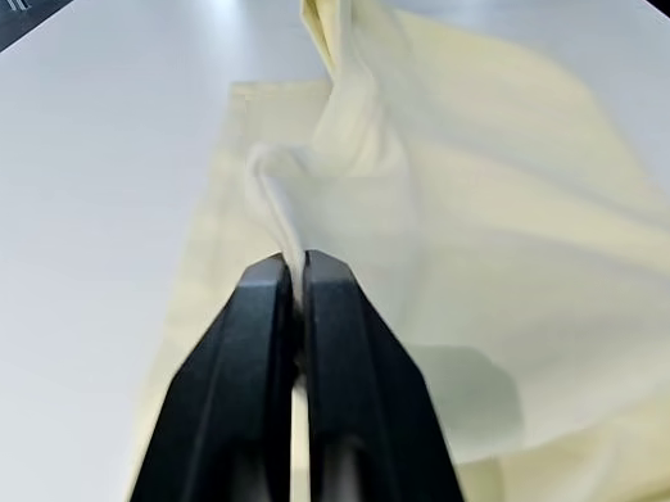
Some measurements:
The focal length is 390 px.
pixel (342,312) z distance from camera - 2.7 inches
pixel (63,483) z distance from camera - 5.7 inches
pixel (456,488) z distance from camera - 2.1 inches
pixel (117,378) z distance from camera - 6.9 inches
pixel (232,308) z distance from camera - 2.8 inches
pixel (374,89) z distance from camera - 9.4 inches
